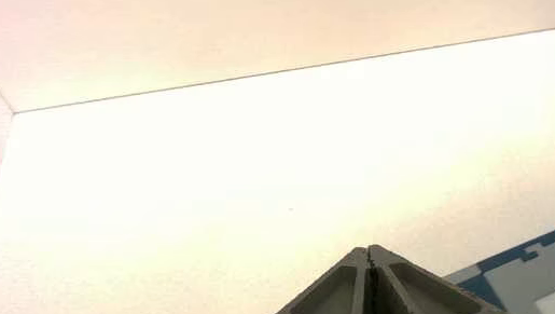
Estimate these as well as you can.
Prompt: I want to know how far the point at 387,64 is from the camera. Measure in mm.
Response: approx. 676 millimetres

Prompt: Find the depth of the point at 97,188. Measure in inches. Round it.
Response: approx. 23 inches

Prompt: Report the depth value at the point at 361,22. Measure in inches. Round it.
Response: approx. 25 inches

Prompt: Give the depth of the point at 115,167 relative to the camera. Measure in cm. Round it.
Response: approx. 60 centimetres

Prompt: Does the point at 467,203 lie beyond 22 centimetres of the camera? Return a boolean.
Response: true

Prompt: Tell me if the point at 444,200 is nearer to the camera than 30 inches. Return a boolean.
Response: true

